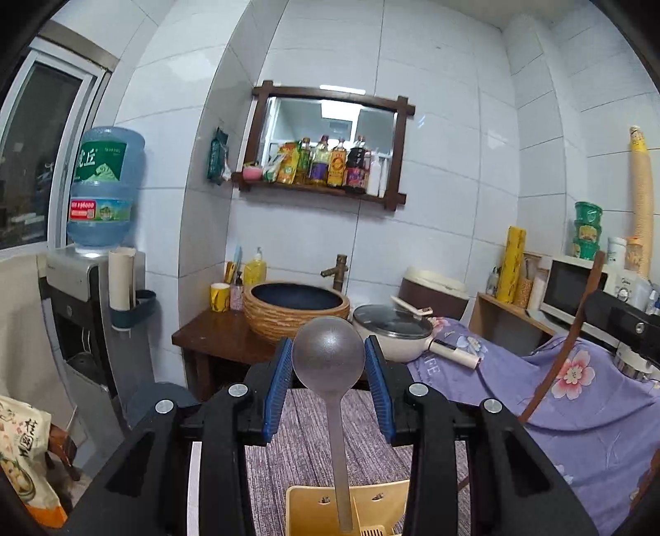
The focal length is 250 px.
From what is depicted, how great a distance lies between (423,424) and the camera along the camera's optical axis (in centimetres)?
5.9

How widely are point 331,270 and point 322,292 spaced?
0.10m

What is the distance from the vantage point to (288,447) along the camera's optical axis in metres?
0.39

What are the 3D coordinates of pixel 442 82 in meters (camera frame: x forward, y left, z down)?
(0.953, -0.604, -1.041)

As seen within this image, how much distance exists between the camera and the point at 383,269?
3.771ft

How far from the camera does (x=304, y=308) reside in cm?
100.9

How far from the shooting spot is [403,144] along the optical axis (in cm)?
101.0

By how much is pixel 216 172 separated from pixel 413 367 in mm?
961

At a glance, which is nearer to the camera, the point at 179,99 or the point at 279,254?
the point at 179,99

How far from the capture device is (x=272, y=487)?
0.29m

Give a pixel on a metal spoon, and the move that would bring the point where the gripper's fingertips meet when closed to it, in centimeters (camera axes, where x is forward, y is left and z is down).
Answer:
(328,354), offset (-2.0, 0.0, 0.0)

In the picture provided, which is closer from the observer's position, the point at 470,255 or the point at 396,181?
the point at 396,181

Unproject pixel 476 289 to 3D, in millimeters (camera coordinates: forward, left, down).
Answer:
(1171, -770, 63)

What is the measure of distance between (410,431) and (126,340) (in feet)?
3.08

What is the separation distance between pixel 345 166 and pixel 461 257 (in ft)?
2.33

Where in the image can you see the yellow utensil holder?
(313,509)

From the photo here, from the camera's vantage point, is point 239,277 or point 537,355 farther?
point 239,277

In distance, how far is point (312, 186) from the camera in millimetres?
991

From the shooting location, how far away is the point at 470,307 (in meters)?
1.19
